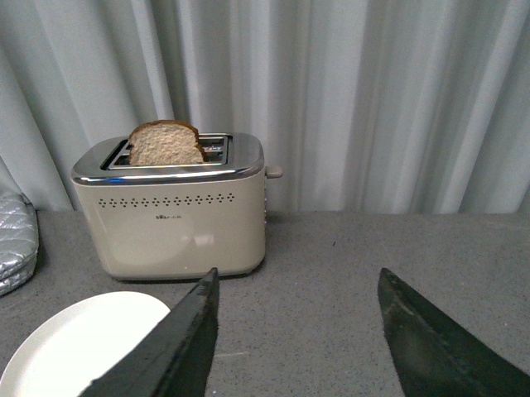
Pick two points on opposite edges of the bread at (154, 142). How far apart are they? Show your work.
Physical size ≈ 9.0 cm
Opposite edges: (129, 142), (198, 142)
Size in pixels = 198 - 129 = 69 px
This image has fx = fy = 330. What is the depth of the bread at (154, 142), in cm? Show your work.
Depth = focal length × physical size / size in pixels = 330 × 9.0 / 69 = 43.0 cm
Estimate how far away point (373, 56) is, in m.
0.539
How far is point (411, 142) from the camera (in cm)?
59.1
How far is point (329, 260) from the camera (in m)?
0.532
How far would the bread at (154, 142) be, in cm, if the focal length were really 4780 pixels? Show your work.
Depth = focal length × physical size / size in pixels = 4780 × 9.0 / 69 = 623.5 cm
